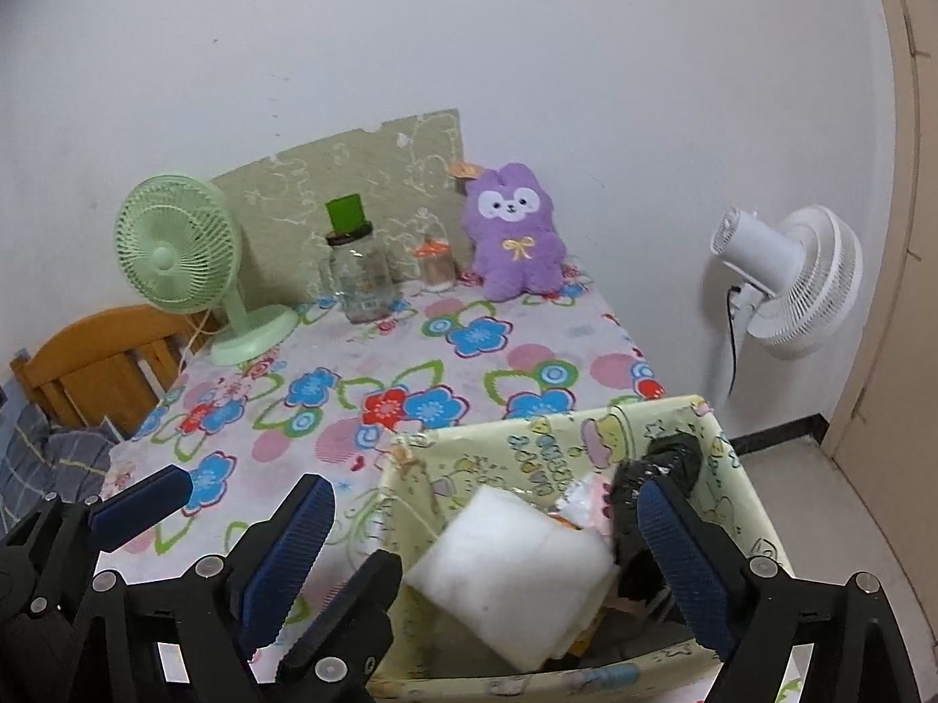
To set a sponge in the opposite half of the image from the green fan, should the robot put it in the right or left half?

right

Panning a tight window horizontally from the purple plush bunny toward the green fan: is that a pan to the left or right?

left

